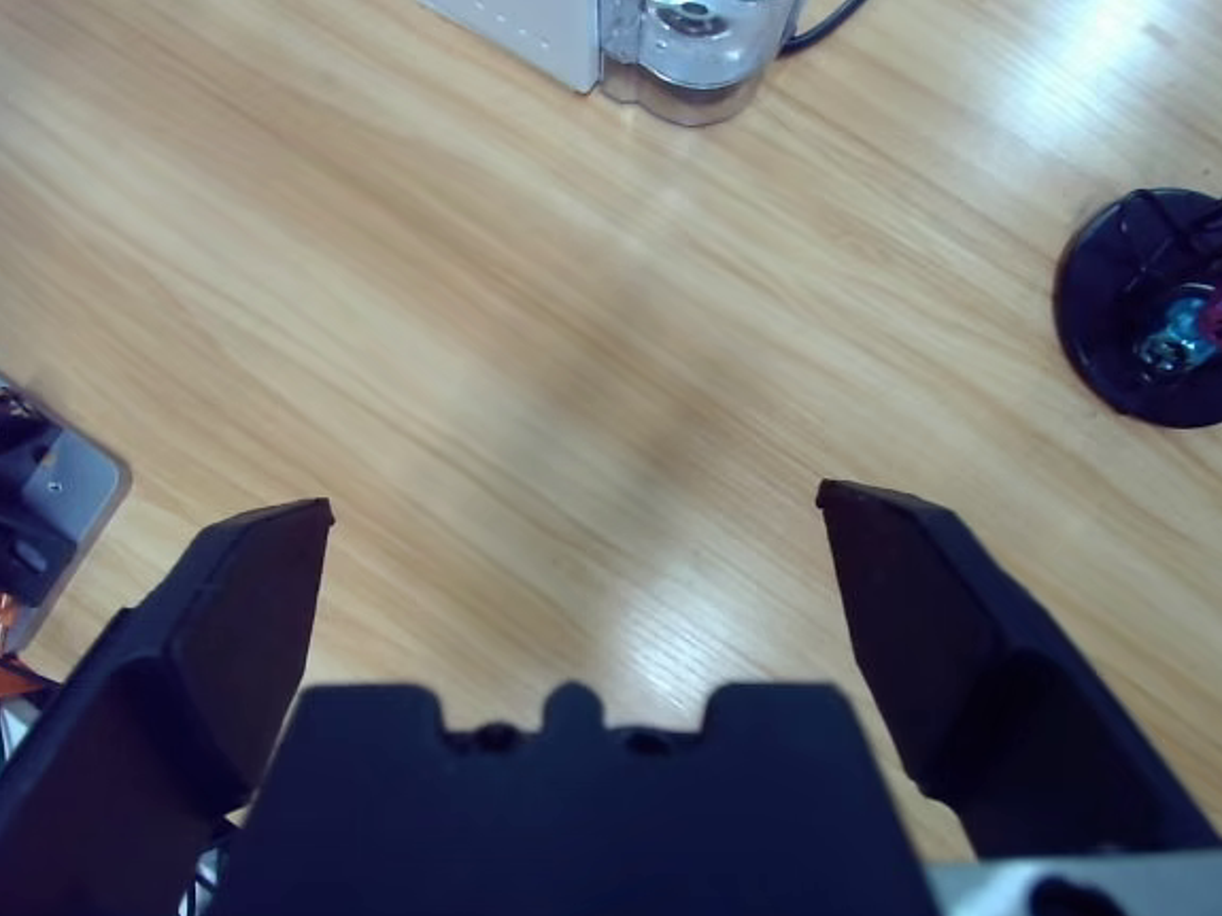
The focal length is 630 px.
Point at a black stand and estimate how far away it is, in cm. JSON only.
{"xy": [1152, 313], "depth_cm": 26.0}
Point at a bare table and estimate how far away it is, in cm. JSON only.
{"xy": [470, 294], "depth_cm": 30.1}
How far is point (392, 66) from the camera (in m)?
0.306
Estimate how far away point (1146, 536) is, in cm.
28.2
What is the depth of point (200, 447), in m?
0.304
